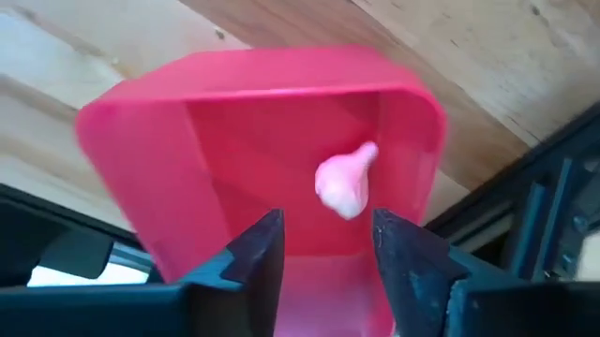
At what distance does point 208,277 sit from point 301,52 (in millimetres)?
110

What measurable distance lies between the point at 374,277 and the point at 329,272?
0.122ft

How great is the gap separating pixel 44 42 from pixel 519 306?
0.695ft

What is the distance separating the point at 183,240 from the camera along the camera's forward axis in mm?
171

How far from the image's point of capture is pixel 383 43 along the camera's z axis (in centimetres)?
14.6

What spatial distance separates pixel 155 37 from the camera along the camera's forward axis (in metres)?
0.148

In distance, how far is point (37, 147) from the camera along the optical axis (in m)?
0.193

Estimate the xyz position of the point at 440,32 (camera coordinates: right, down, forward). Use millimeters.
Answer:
(63, -64, 142)

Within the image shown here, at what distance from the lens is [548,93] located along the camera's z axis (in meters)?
0.158

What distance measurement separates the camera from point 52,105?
174mm

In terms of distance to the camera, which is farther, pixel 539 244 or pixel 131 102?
pixel 539 244

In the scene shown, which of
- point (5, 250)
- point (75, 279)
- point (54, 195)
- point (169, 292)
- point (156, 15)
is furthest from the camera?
point (75, 279)

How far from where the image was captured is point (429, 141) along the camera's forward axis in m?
0.104

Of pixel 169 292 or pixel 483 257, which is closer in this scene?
pixel 169 292

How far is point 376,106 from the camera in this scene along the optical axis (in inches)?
6.53

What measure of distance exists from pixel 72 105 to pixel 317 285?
0.649 feet

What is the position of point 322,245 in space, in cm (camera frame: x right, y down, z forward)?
(1.4, 6.1, 24.4)

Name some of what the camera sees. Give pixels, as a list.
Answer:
- red bin (245, 103)
